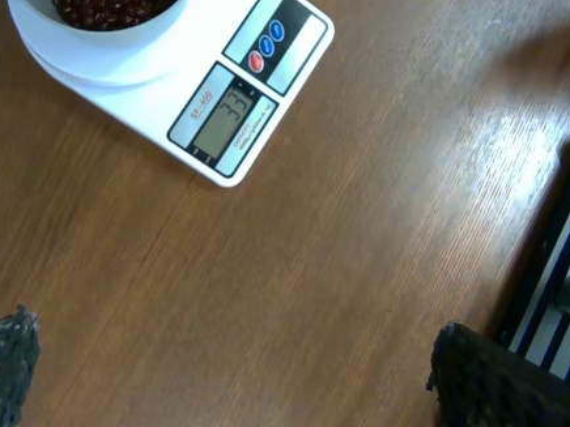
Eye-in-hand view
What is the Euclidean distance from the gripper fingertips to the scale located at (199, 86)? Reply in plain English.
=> From the end effector fingertips to the scale it is 23.9 centimeters.
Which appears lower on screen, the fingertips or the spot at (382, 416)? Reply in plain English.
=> In the camera image, the spot at (382, 416) appears lower than the fingertips.
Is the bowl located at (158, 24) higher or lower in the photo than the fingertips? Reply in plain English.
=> The bowl located at (158, 24) is higher in the photo.
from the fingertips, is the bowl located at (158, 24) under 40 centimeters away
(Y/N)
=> Y
